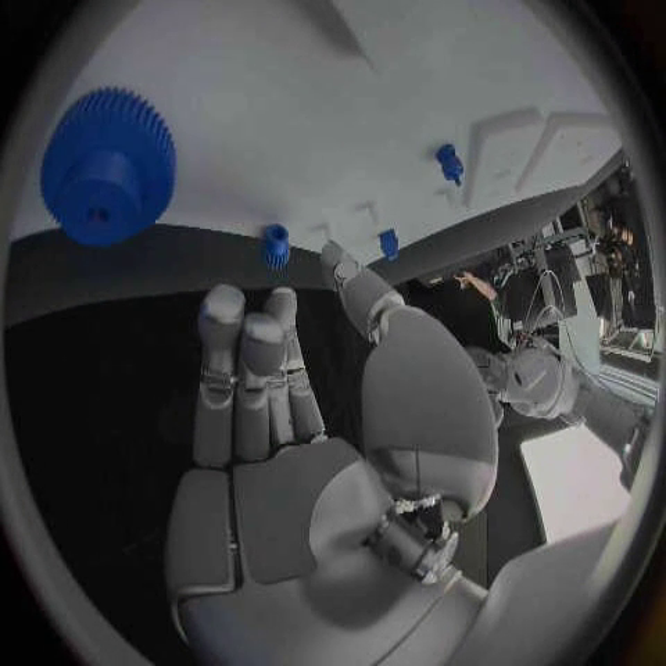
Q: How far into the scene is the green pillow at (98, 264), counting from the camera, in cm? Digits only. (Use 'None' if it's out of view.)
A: None
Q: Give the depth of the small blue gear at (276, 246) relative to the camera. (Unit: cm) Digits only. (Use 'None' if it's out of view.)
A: 12.2
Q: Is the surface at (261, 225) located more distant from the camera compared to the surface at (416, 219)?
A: no
